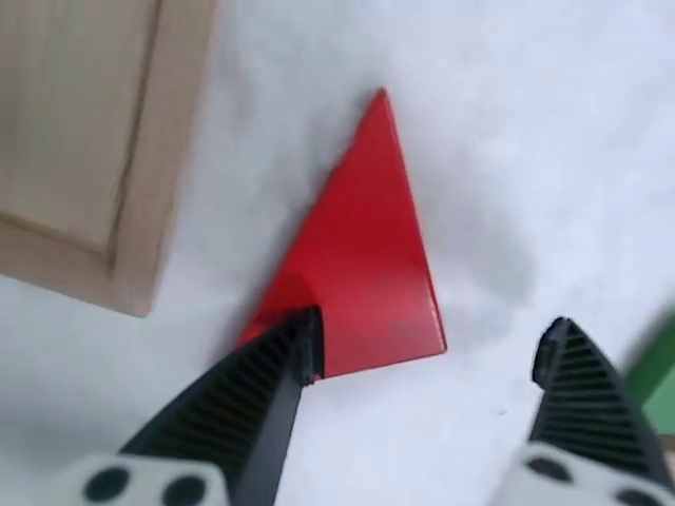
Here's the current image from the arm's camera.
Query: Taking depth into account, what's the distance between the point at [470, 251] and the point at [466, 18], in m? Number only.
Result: 0.057
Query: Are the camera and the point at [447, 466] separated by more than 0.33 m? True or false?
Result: False
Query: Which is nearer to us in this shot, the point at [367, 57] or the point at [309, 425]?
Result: point at [367, 57]
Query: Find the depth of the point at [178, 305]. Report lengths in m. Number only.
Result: 0.138
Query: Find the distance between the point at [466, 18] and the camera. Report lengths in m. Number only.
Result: 0.105
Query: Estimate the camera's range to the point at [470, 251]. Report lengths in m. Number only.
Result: 0.129
